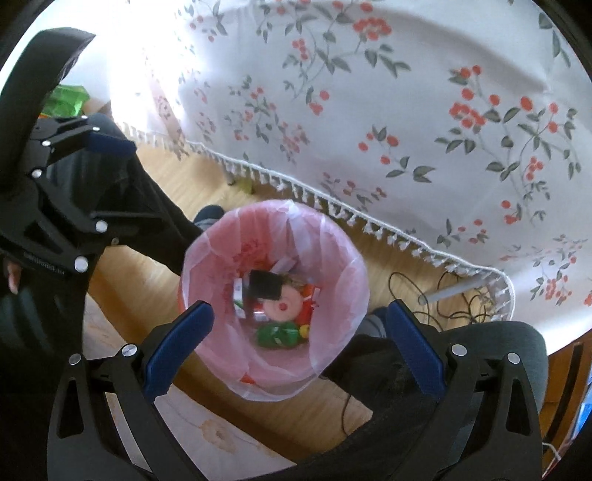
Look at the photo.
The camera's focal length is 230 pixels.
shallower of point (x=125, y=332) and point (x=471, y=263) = Point (x=471, y=263)
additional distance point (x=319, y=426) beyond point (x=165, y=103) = 9 cm
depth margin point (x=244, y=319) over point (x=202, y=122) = 19 cm
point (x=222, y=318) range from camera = 43 cm
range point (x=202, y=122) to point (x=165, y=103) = 16 cm
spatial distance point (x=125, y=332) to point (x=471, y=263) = 88 cm
